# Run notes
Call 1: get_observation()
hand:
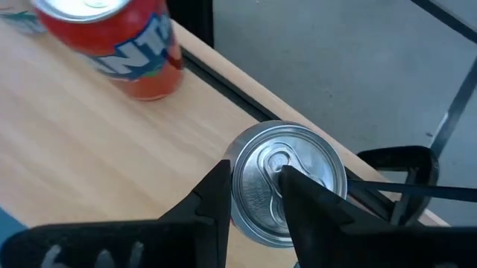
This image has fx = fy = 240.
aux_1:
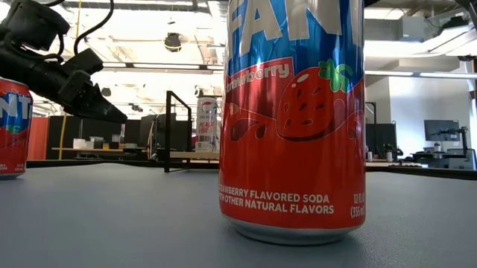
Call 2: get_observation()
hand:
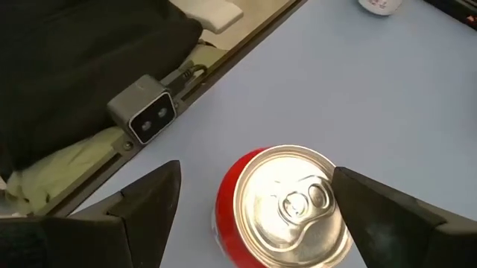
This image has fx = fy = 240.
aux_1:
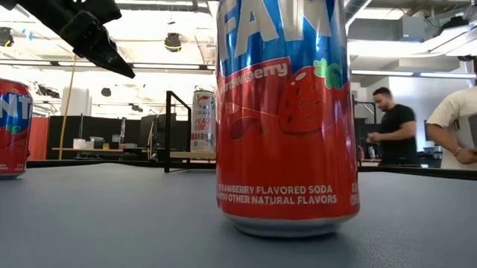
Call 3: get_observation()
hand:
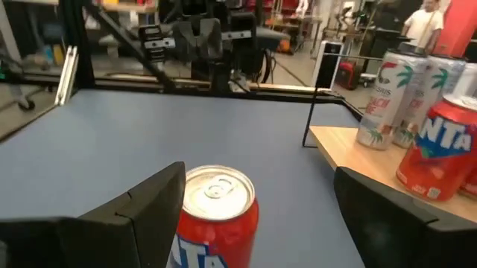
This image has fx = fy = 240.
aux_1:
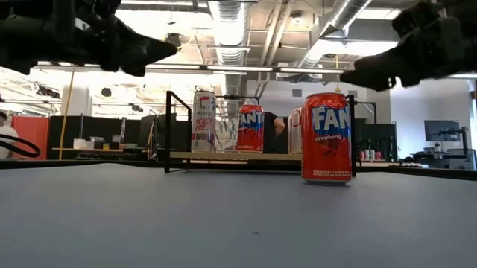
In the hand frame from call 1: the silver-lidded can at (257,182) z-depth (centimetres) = 11
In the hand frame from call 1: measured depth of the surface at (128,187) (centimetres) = 19
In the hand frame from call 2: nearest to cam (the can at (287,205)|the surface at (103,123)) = can at (287,205)
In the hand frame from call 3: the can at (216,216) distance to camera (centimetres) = 15
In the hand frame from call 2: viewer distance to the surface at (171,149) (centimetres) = 23
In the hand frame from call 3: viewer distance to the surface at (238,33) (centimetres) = 40
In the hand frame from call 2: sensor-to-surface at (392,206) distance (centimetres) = 7
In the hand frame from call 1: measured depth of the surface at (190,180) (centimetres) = 20
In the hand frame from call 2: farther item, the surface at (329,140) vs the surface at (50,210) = surface at (329,140)
